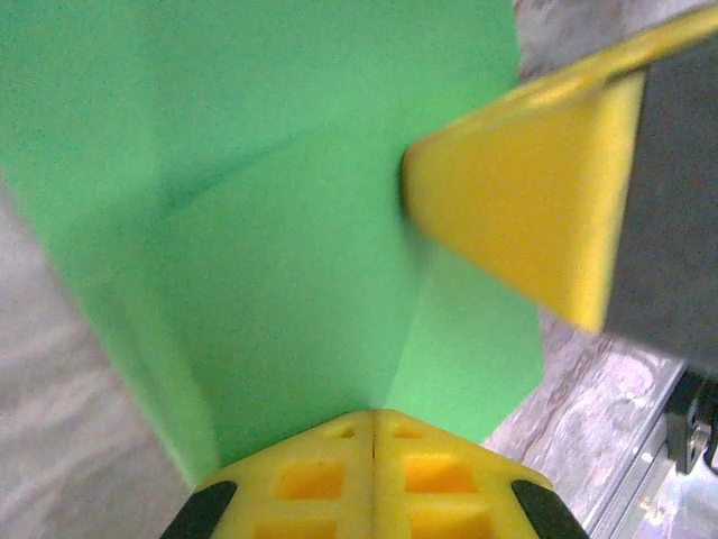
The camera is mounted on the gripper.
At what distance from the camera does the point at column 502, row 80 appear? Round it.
10 cm
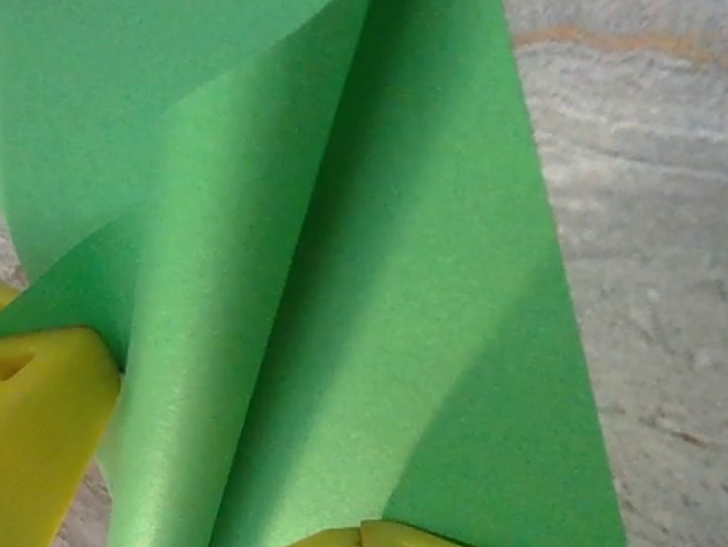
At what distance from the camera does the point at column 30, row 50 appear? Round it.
11 cm
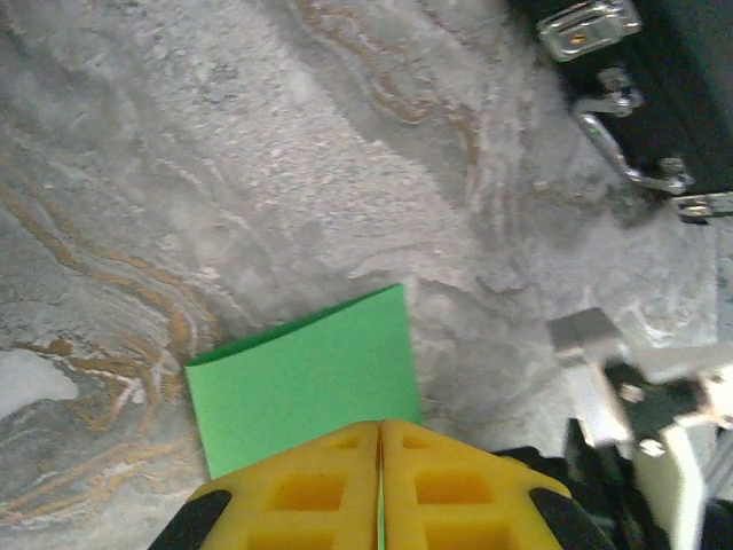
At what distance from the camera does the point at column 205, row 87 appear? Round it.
14 cm
